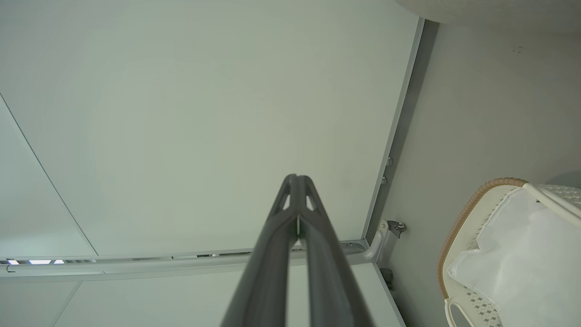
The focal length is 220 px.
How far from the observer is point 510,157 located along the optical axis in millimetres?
439

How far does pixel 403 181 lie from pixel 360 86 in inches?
15.29

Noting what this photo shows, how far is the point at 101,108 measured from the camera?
61.6 centimetres

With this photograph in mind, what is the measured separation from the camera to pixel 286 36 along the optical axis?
58.5cm

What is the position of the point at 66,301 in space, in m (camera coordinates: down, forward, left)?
(0.477, 0.718, 0.769)

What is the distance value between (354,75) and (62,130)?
878 mm

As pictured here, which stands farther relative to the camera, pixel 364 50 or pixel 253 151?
pixel 253 151

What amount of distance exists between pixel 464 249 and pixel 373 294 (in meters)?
0.465

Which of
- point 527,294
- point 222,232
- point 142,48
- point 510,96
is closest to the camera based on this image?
point 527,294

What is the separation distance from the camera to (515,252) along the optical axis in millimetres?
380

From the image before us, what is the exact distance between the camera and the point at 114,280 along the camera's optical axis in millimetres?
796

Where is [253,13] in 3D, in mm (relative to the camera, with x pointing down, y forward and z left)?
(-375, 554, 91)

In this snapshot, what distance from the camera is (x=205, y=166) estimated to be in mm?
747

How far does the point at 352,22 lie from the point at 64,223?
45.80 inches

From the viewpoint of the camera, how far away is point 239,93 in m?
0.644

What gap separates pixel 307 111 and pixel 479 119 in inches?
17.06

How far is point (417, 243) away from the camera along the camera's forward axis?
74.1 centimetres

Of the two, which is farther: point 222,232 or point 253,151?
point 222,232

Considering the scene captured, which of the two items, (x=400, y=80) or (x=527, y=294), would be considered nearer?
(x=527, y=294)

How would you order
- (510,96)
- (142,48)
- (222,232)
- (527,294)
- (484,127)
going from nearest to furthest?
(527,294) < (510,96) < (484,127) < (142,48) < (222,232)

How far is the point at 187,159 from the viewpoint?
0.726 meters

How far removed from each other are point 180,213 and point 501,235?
0.917m

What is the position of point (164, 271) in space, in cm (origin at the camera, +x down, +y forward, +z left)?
(42.2, 84.9, 48.6)
